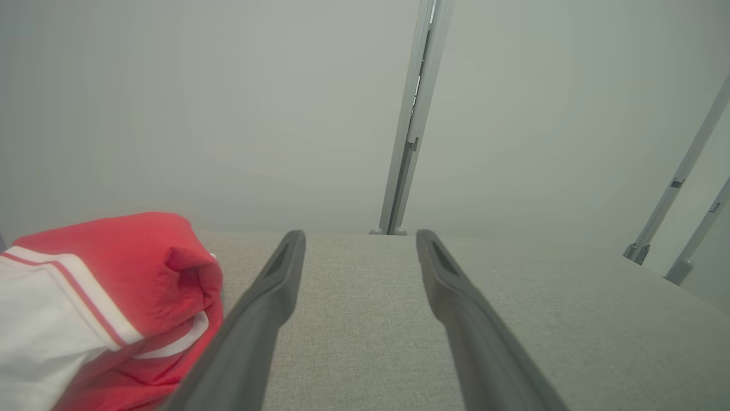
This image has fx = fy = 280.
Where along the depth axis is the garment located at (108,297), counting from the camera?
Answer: 162 mm
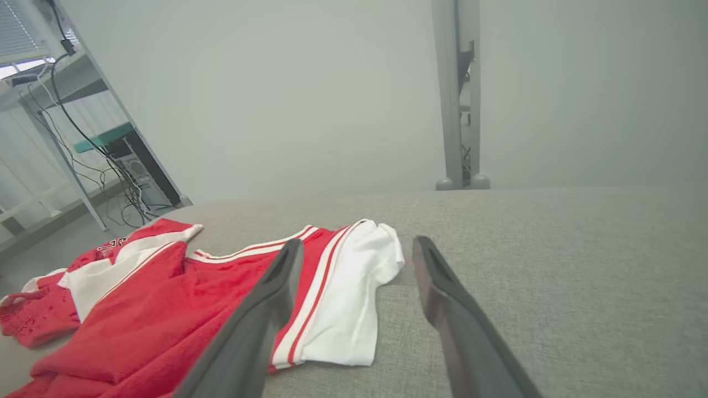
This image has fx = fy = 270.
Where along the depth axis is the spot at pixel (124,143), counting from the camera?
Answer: 1229 mm
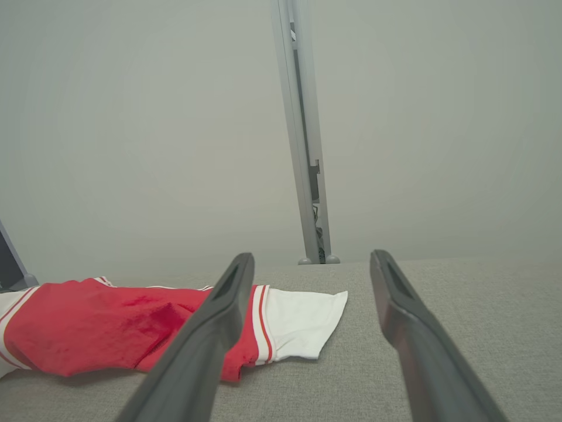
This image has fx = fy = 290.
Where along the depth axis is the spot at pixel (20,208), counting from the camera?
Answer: 893 mm
